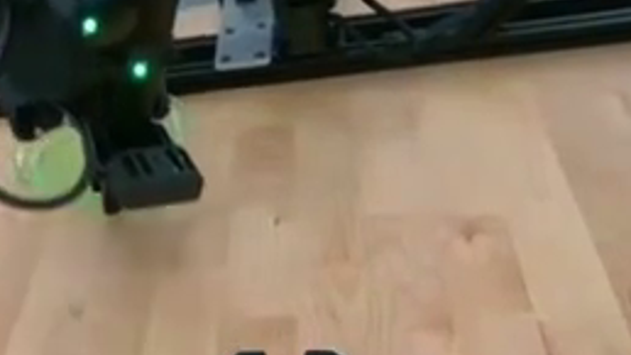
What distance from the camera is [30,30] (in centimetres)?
40.8

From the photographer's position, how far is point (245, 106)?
2.248ft

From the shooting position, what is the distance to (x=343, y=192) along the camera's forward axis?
57.9 cm

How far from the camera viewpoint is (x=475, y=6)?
699 mm

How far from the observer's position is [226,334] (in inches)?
18.88

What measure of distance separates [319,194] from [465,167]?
106 mm

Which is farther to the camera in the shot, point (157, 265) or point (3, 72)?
point (157, 265)

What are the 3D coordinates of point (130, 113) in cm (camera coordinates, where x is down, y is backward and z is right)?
(-4.0, -50.0, -11.8)

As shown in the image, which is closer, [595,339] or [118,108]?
[595,339]

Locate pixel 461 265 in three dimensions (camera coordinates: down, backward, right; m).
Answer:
(0.056, -0.511, 0.089)

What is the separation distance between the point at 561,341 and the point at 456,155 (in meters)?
0.185

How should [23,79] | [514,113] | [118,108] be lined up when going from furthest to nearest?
[514,113]
[118,108]
[23,79]

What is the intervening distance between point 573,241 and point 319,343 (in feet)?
0.577

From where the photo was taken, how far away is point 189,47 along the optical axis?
2.456 ft

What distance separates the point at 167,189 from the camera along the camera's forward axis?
48.2 cm

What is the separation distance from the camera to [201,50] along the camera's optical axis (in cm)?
74.4

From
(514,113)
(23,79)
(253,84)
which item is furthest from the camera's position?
(253,84)

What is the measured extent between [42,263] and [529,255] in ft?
1.079

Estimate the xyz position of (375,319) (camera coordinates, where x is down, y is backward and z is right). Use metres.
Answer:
(0.086, -0.479, 0.035)

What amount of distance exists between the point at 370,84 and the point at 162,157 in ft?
0.830

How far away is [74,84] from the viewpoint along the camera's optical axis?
422mm

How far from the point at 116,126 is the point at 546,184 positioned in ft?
0.959

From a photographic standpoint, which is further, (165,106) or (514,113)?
(514,113)
